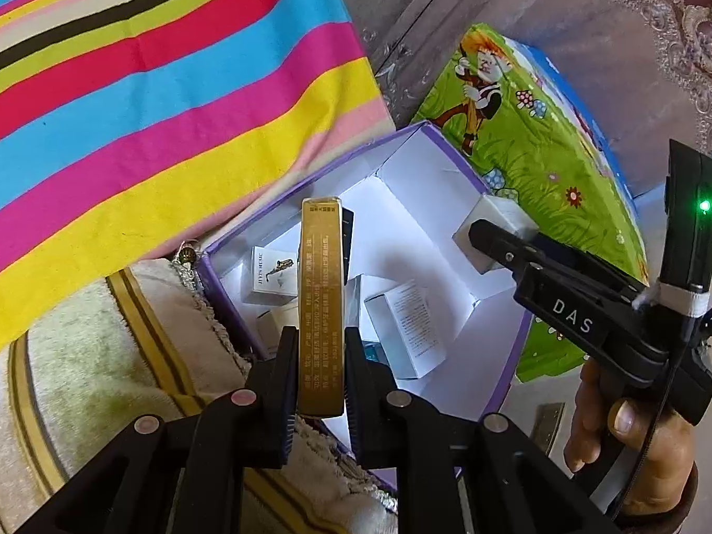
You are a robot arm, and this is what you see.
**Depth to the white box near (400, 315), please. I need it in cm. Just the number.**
26.2

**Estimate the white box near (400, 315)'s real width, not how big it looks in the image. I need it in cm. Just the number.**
5.0

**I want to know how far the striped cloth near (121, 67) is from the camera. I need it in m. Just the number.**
0.201

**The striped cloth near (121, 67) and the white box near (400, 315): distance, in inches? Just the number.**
12.6

